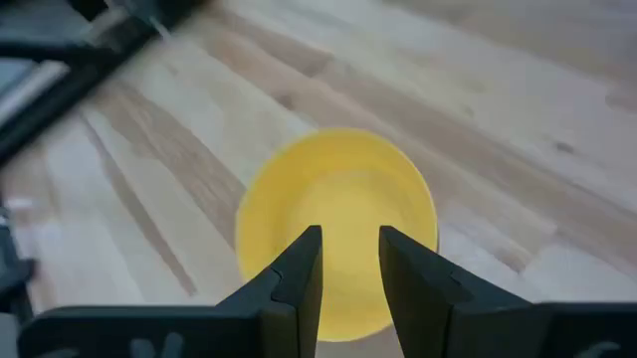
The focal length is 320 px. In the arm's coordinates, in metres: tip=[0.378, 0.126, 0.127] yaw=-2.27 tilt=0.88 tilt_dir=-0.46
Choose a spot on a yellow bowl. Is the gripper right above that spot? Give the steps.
Yellow bowl: pixel (336, 224)
Going straight down, the gripper lands at: (390, 296)
Error right in the picture: about -0.029 m
Error up in the picture: about 0.046 m
Picture right, in the arm's axes = (cos(yaw), sin(yaw)) = (cos(-2.27), sin(-2.27)) = (-0.644, -0.765)
Picture up, in the arm's axes = (-sin(yaw), cos(yaw)) = (0.765, -0.644)
Move = error right * picture right + error up * picture up = -0.029 * (-0.644, -0.765) + 0.046 * (0.765, -0.644) = (0.054, -0.007) m
New position = tip + move = (0.378, 0.126) + (0.054, -0.007) = (0.432, 0.119) m
Length of the move = sqrt(0.054^2 + (-0.007)^2) = 0.054 m
Lined up (within 0.02 m)? 0.054 >= 0.02, so no
